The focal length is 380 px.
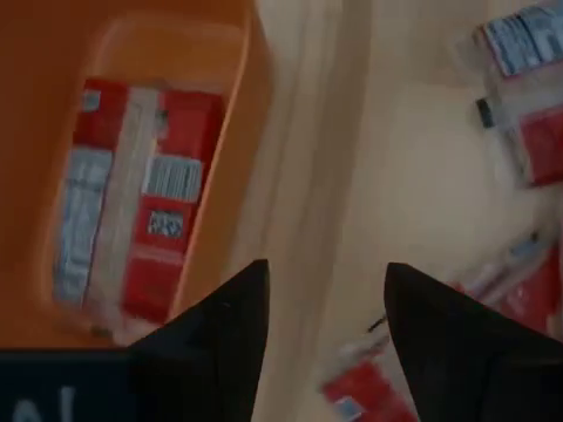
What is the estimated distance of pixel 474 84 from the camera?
0.718 feet

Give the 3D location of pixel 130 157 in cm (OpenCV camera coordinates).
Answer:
(-10.4, -3.7, 26.8)

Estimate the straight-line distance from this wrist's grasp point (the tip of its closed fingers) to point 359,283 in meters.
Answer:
0.127

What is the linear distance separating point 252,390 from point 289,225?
16.2 cm

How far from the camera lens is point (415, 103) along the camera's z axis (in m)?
0.227

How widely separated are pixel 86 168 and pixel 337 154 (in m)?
0.177

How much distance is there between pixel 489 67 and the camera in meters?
0.215

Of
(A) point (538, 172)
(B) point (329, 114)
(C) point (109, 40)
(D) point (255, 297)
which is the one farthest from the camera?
(C) point (109, 40)

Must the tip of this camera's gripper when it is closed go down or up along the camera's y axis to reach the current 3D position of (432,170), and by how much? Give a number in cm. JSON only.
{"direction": "up", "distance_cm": 4.4}

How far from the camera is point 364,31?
238 mm

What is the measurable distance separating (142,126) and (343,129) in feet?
0.453

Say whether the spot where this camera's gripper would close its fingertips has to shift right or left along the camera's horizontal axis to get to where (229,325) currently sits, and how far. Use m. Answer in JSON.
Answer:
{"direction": "left", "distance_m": 0.024}

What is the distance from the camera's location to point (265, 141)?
25.2cm

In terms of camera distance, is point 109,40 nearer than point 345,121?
No

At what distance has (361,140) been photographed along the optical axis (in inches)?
9.24

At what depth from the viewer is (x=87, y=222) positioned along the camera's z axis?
273mm

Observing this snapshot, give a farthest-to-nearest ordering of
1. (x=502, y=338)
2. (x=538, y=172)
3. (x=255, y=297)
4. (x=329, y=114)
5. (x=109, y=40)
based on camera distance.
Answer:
(x=109, y=40)
(x=329, y=114)
(x=538, y=172)
(x=255, y=297)
(x=502, y=338)

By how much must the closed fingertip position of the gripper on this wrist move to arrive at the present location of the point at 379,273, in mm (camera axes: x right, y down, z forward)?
(44, 18, 118)

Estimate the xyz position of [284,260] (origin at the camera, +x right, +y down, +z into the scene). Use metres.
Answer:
(0.002, 0.032, 0.243)

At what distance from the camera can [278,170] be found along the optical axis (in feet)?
0.813

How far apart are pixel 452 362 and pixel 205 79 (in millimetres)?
240

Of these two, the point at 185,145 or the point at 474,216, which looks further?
the point at 185,145

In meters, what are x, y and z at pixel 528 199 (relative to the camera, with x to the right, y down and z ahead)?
(0.140, -0.006, 0.207)

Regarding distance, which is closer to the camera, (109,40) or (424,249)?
(424,249)

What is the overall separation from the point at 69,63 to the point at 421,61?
9.50 inches

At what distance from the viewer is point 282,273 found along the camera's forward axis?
0.243 metres

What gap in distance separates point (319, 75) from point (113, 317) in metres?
0.210
